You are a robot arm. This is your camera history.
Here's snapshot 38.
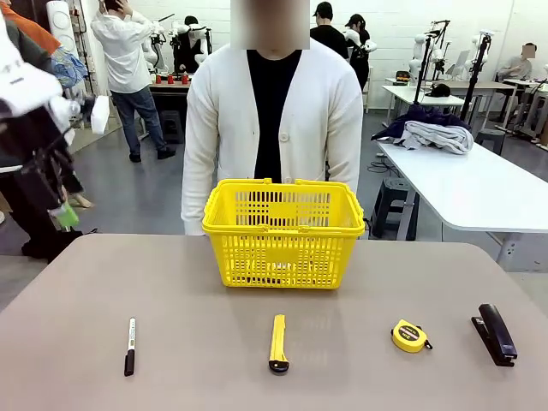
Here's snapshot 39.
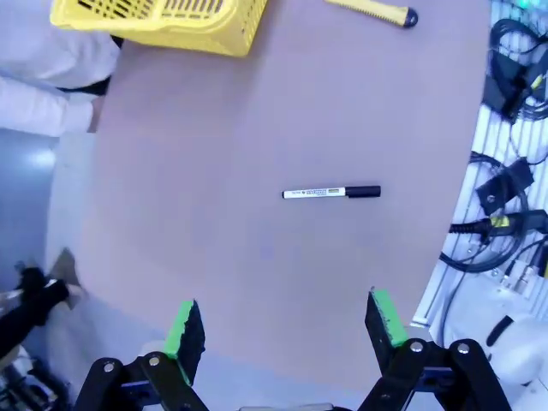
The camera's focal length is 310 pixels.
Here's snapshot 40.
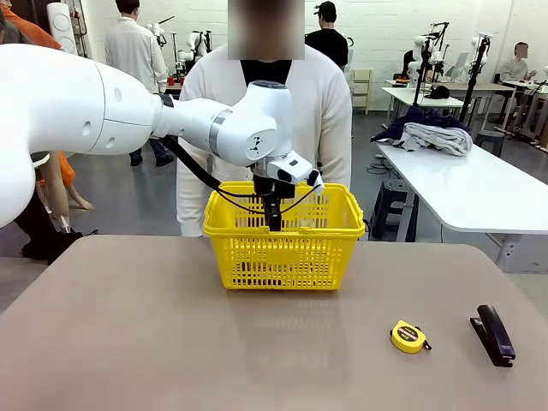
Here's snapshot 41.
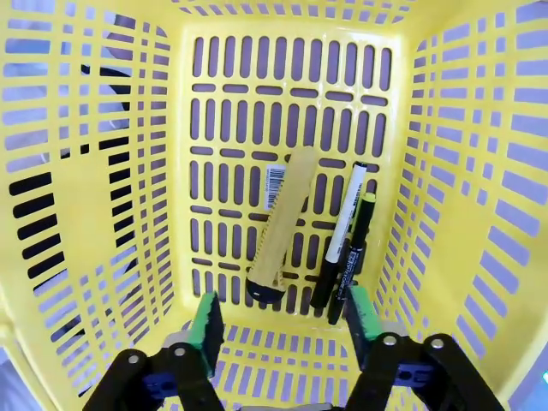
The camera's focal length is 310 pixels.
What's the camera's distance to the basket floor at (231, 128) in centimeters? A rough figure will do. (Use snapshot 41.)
Approximately 25 centimeters.
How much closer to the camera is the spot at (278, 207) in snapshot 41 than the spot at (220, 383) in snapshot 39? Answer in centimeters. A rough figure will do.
125 centimeters.
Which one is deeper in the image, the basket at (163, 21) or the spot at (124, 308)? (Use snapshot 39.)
The spot at (124, 308).
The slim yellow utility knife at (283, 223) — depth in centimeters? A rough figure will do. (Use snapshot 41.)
Approximately 26 centimeters.
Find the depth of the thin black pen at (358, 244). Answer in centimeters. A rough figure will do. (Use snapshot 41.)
Approximately 26 centimeters.
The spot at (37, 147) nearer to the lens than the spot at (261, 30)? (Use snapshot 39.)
No.
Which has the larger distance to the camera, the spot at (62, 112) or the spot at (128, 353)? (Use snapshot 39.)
The spot at (128, 353).
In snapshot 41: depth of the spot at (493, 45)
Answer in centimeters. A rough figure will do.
Approximately 11 centimeters.
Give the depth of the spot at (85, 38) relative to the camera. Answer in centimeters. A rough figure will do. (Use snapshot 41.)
Approximately 14 centimeters.
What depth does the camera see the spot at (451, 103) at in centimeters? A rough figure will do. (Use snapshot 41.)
Approximately 15 centimeters.
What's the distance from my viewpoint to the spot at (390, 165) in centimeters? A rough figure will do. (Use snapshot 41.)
Approximately 24 centimeters.
